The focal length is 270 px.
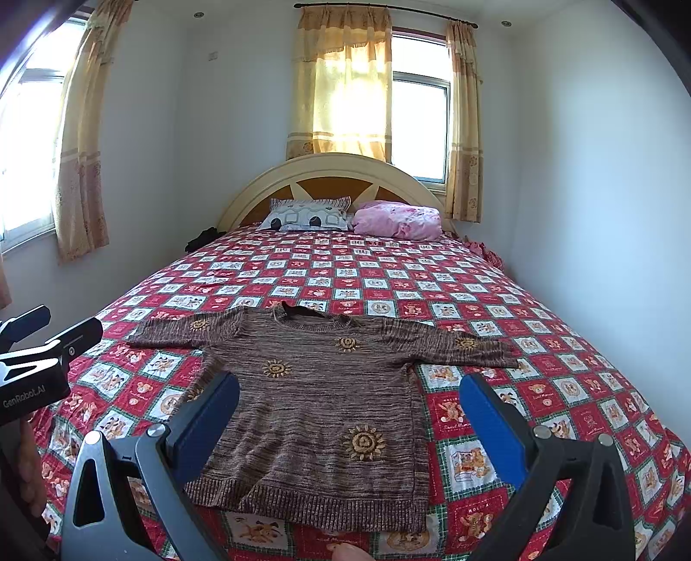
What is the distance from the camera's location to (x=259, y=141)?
1.749 m

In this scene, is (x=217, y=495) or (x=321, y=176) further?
(x=321, y=176)

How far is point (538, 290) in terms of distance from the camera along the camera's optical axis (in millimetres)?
1686

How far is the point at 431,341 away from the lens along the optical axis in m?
0.560

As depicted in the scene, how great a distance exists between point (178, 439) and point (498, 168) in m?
2.419

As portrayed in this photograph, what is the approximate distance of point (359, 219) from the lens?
1626 mm

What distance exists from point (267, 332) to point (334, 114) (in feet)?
5.924

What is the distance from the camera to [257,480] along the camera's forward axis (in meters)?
0.255

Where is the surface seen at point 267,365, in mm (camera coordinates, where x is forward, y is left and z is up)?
(479, 152, -130)

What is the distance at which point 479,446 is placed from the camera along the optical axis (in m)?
0.307

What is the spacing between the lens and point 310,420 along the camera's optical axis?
356mm

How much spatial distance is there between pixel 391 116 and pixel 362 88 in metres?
0.324

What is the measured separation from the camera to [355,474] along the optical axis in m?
0.275

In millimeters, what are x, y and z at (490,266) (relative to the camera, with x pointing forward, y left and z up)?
(1202, -724, 152)

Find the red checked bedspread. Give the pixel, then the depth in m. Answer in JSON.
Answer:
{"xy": [475, 302], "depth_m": 0.774}

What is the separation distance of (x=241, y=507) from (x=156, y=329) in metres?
0.526

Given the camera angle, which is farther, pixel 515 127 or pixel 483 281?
pixel 515 127

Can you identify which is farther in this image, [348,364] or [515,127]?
[515,127]
